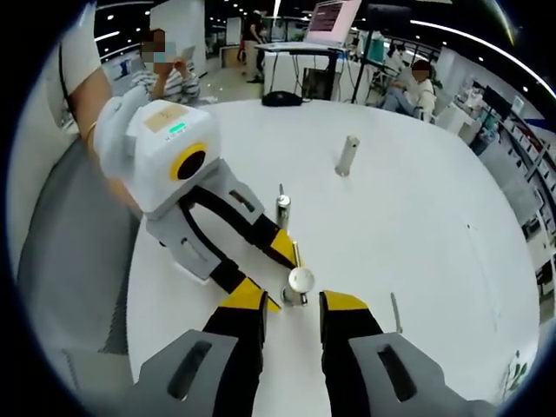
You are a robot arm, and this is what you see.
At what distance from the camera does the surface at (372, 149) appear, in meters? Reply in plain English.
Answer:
Looking through the camera, the surface at (372, 149) is about 0.342 m away.
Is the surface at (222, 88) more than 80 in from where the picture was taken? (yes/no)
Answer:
Yes
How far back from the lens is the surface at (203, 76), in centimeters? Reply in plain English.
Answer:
The estimated depth of the surface at (203, 76) from the camera is 321.9 cm.
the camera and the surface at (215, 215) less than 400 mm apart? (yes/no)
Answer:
Yes
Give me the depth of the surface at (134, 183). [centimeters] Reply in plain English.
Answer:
The surface at (134, 183) is at a depth of 7.5 cm.
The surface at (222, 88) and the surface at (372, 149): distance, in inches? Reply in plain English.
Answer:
Between the surface at (222, 88) and the surface at (372, 149), the distance is 127.0 in.
